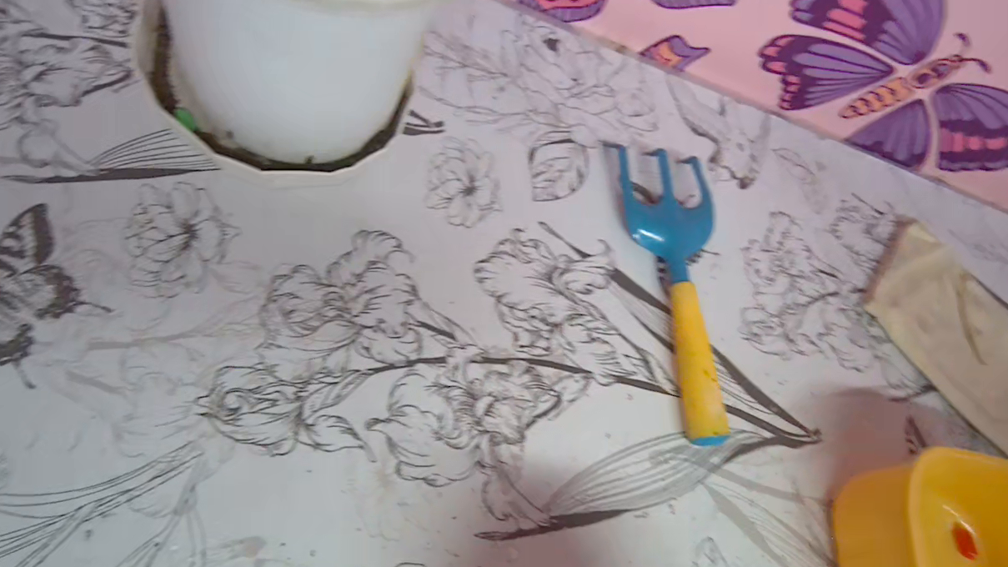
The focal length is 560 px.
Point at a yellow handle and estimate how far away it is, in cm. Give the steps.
Pixel: (693, 350)
Edge pixels: (676, 283), (709, 444)
Size in pixels = sqrt((709 - 676)^2 + (444 - 283)^2) = 164 px
True size ≈ 10.2 cm
Depth = focal length * true size / size in pixels = 560 * 10.2 / 164 = 34.8 cm
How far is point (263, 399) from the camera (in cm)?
29.0
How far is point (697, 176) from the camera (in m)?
0.422
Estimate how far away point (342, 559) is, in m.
0.277
